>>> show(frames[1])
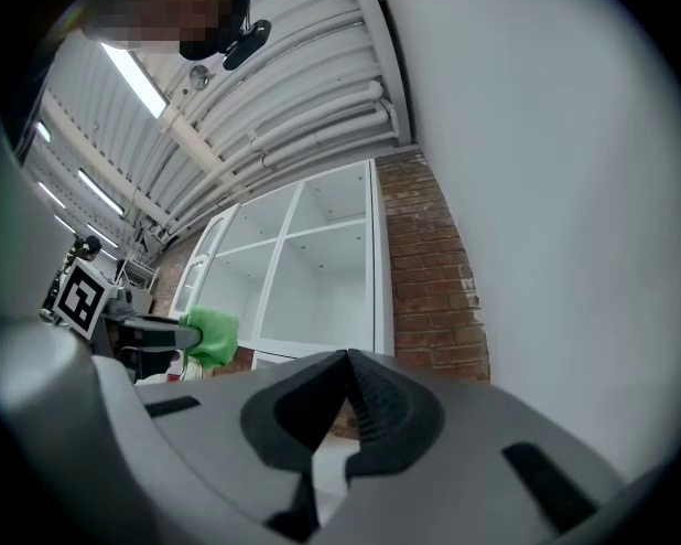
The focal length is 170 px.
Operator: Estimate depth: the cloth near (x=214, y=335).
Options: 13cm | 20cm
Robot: 20cm
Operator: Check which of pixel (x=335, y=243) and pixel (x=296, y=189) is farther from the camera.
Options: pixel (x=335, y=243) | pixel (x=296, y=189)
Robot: pixel (x=296, y=189)
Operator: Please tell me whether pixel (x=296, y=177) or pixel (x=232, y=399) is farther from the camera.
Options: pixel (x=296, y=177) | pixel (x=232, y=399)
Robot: pixel (x=296, y=177)
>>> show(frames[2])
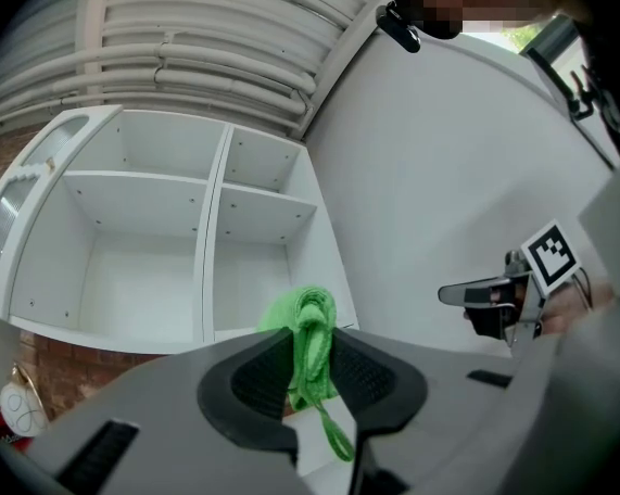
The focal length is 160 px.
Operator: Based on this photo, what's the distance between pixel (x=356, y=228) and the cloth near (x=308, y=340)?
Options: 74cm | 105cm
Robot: 74cm
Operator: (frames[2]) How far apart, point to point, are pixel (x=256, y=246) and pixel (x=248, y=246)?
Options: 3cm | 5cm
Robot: 3cm
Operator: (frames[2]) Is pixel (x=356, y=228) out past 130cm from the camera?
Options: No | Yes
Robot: No
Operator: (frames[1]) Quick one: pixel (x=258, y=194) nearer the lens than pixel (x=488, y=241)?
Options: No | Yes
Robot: No
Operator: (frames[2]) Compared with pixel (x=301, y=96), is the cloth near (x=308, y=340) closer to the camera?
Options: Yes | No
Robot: Yes
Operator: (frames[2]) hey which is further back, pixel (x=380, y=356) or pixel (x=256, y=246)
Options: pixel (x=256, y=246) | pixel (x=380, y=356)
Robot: pixel (x=256, y=246)
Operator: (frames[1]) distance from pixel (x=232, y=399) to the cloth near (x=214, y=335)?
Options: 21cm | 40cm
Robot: 21cm
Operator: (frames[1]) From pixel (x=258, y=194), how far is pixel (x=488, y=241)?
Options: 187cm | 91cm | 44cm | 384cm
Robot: 187cm
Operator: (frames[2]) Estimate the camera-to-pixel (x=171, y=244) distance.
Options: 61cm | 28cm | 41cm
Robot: 41cm
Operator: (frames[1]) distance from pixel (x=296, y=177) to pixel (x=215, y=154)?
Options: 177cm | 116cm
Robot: 116cm
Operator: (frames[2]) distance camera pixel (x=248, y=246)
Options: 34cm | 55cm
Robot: 55cm
